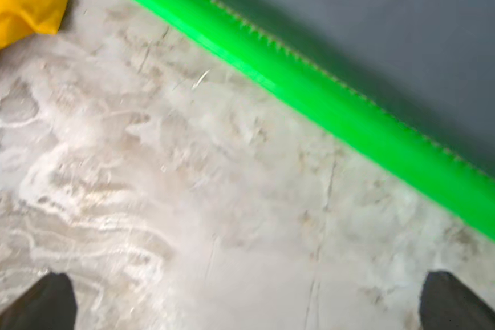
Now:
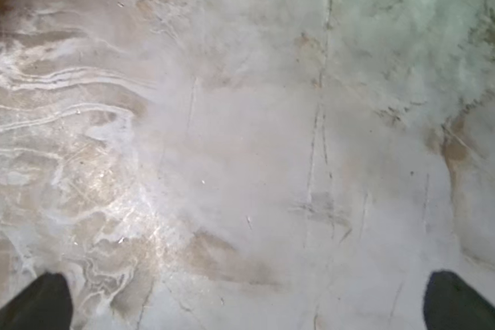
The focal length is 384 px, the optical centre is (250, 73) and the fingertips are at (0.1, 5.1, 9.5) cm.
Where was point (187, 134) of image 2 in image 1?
[205, 285]
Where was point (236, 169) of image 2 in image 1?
[241, 323]
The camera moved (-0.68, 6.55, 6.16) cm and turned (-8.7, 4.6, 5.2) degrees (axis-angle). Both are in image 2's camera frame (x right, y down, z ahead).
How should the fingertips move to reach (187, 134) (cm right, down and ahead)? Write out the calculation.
In image 1: (205, 285)
Lens distortion: small, but non-square pixels can throw off triangulation
Depth by eye ≈ 22.0 cm
Right of the camera ≈ -3.6 cm
Down from the camera ≈ 3.2 cm
Offset = (right, down, depth) - fingertips = (-3.6, 3.2, 22.0) - (0.1, 5.1, 9.5) = (-3.7, -1.9, 12.5) cm
Between the fingers? no
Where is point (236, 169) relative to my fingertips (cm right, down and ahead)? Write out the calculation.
In image 1: (241, 323)
Lens distortion: small, but non-square pixels can throw off triangulation
Depth by eye ≈ 21.8 cm
Right of the camera ≈ -0.8 cm
Down from the camera ≈ 5.1 cm
Offset = (right, down, depth) - fingertips = (-0.8, 5.1, 21.8) - (0.1, 5.1, 9.5) = (-0.9, 0.0, 12.3) cm
Between the fingers? no
